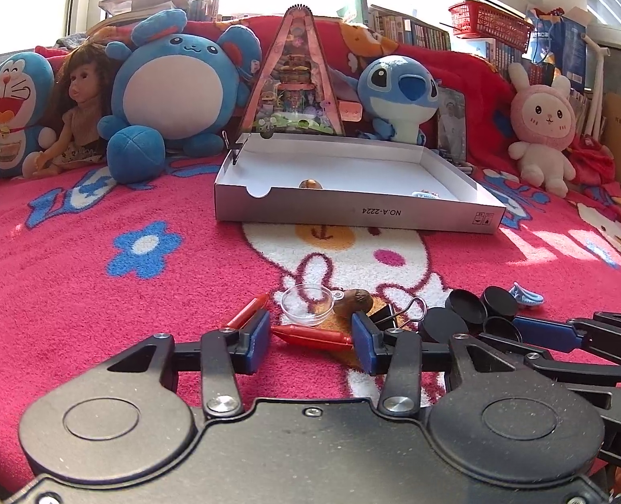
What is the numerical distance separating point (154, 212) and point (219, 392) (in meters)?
0.25

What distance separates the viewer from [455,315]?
6.93 inches

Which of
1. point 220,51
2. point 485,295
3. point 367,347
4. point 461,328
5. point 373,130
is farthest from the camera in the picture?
point 373,130

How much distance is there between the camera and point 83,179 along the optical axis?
0.31 m

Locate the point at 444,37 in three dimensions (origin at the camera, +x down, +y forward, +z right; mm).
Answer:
(-486, 502, 304)

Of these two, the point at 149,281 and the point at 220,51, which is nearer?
the point at 149,281

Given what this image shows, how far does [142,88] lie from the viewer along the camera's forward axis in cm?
31.8

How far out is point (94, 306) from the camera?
0.16m

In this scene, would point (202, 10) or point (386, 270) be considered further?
point (202, 10)

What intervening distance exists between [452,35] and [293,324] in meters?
0.76

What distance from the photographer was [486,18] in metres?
0.44

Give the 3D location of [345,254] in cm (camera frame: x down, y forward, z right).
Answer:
(0.2, 23.5, 2.7)

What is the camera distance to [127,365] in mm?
76

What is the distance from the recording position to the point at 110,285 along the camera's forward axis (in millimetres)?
176

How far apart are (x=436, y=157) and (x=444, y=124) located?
6.31 inches

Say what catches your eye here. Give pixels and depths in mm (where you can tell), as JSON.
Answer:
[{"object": "brown ball", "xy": [310, 184]}, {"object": "brown nut", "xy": [357, 302], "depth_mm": 170}, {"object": "triangular miniature house", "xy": [295, 80], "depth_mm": 412}, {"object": "black binder clip", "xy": [390, 317], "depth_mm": 153}, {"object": "clear plastic cup", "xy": [307, 308]}, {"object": "shallow white cardboard box", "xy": [355, 213], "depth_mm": 263}]

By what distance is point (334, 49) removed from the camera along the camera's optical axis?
46.4cm

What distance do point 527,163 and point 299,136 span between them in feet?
1.60
